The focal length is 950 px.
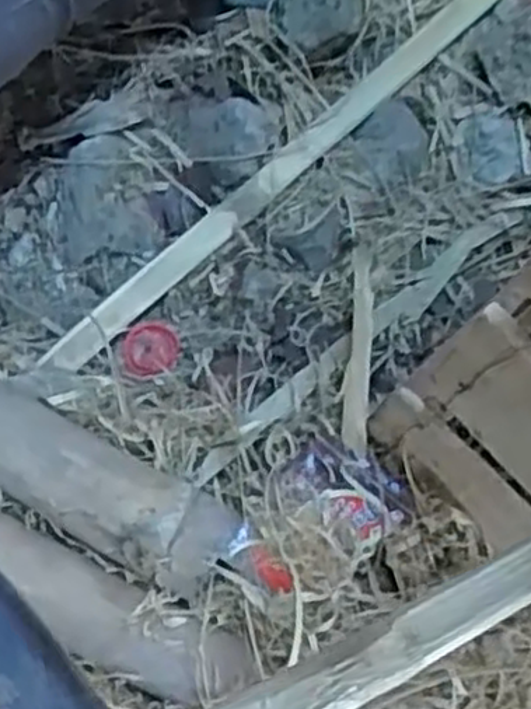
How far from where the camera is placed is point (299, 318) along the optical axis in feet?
1.93

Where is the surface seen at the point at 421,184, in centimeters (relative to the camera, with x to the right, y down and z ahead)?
(9.7, -10.8, 62.1)

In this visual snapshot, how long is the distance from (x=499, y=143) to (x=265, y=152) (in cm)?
14.9

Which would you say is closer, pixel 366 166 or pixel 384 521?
pixel 384 521

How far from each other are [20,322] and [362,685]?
37.0cm

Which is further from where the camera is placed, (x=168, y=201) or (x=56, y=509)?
(x=168, y=201)

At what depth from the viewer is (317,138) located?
0.62m

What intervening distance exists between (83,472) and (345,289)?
207mm

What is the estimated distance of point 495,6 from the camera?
0.66 m

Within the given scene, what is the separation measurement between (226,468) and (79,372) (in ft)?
0.36

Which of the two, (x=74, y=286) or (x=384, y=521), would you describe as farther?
(x=74, y=286)

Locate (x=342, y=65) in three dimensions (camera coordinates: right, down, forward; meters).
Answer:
(0.049, -0.190, 0.640)

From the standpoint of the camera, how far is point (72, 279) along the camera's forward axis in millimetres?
602

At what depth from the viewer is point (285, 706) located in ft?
0.91

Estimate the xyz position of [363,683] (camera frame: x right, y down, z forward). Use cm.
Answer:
(2.9, 9.7, 28.3)

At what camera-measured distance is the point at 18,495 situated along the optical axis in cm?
48.5

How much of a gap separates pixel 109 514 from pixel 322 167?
269 mm

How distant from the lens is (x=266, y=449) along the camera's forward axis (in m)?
0.55

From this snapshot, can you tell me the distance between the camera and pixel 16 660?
251mm

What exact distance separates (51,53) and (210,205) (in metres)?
0.15

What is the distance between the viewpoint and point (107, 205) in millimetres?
597
